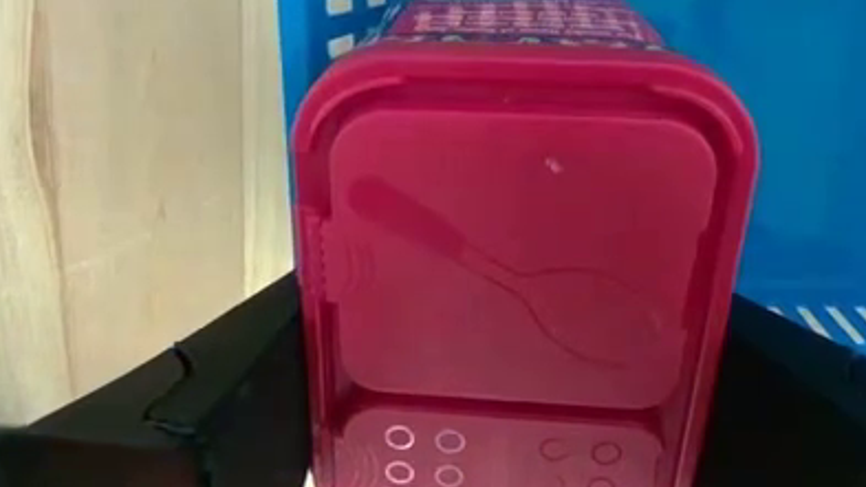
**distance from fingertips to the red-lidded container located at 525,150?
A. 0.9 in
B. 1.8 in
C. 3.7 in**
B

